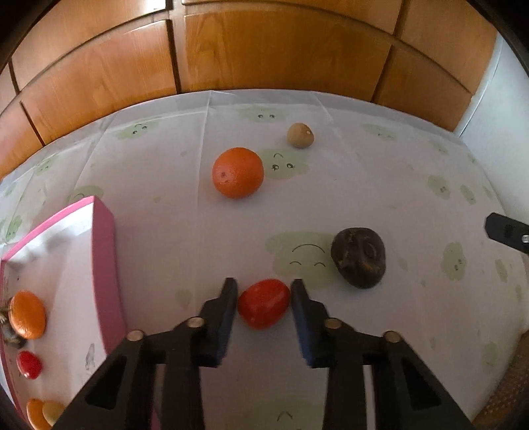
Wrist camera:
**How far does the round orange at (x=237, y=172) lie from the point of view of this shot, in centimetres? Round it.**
Around 14 centimetres.

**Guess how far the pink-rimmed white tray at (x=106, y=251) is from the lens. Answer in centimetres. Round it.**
11 centimetres, roughly.

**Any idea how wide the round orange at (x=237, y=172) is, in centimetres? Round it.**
My estimate is 4 centimetres.

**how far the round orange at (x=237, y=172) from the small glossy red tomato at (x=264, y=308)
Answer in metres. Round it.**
approx 0.09 metres

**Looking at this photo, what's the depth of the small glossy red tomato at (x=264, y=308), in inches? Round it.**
It's 4 inches away.

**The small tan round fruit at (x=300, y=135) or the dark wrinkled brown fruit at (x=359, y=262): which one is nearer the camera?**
Closer: the dark wrinkled brown fruit

